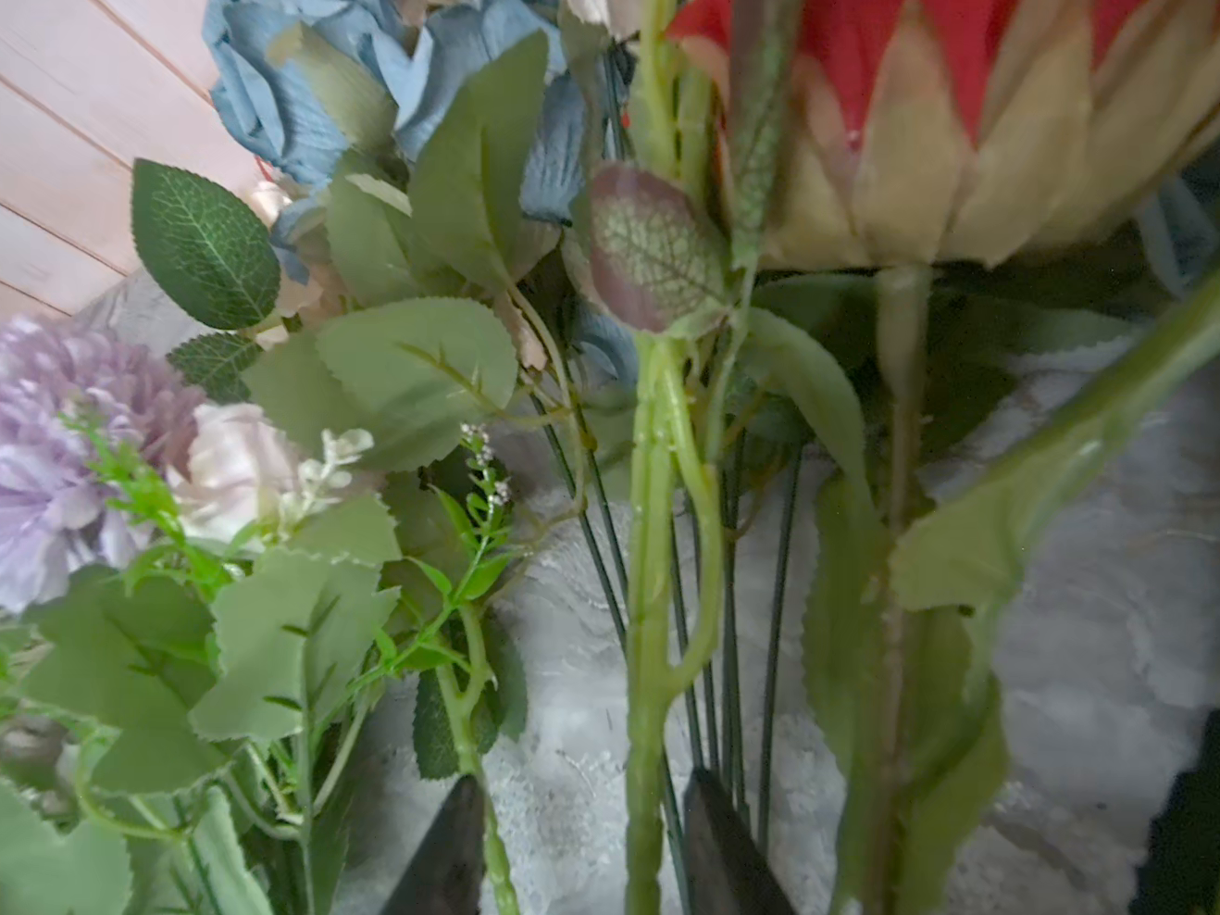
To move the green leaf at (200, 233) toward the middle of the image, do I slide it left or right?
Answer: right
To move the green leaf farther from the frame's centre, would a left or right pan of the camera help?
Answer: right
